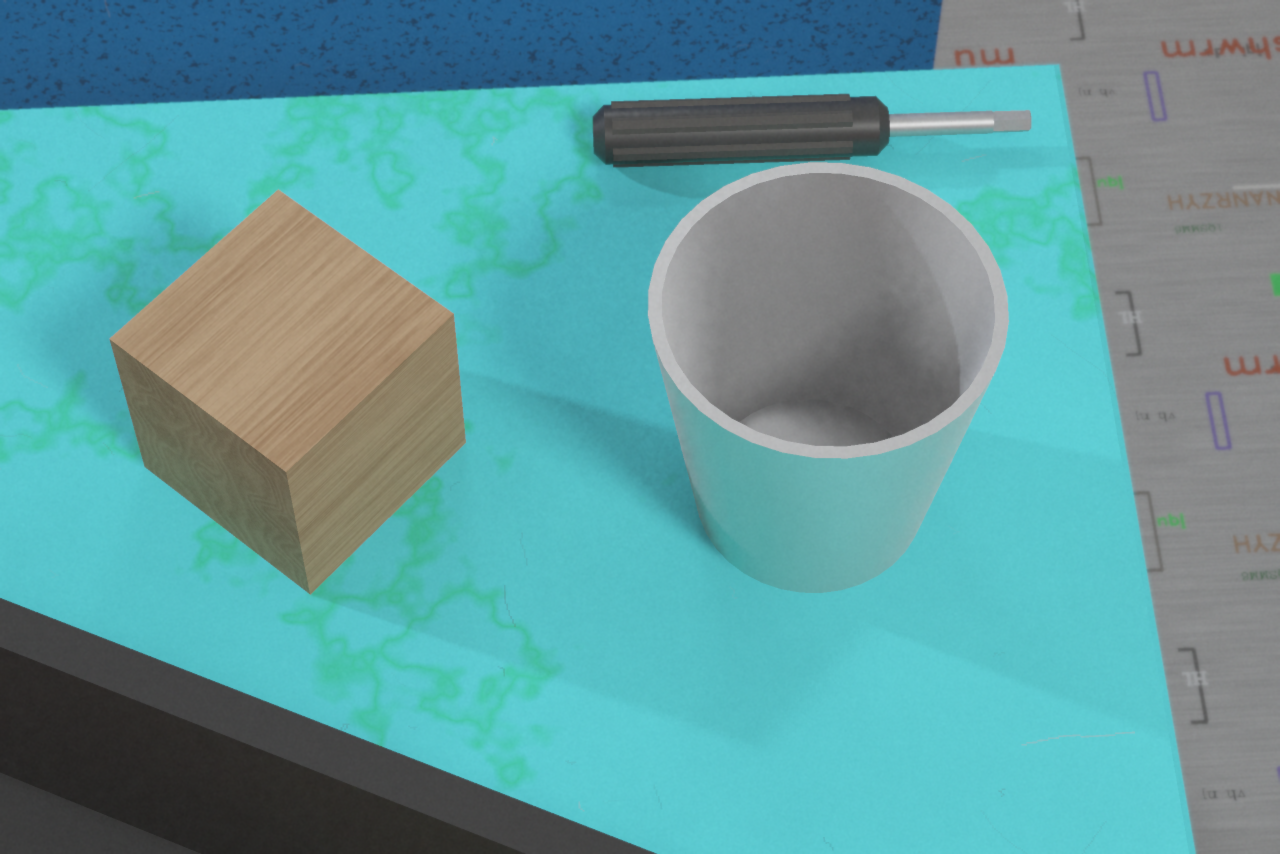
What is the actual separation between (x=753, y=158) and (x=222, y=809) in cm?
23.4

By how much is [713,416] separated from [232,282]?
0.124m

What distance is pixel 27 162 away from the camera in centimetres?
75.8

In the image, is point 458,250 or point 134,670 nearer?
point 134,670

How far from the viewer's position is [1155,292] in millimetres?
1848

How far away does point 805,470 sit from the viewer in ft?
2.041

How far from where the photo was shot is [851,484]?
2.064ft

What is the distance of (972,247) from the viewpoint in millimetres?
645

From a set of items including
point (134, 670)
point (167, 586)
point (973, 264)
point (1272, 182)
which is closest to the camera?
point (134, 670)

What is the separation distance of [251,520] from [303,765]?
0.111 metres

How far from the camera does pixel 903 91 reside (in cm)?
77.1

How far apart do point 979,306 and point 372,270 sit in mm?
141

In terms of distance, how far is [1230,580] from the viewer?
1.734 metres

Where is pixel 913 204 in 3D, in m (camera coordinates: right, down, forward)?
(0.062, -0.050, 0.655)

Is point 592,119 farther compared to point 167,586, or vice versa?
point 592,119

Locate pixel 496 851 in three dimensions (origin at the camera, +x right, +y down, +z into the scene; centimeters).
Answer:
(-2.9, 8.5, 57.7)

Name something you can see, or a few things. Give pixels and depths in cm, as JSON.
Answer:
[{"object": "block", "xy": [293, 389], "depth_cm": 65.3}]

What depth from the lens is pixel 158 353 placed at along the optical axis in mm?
659
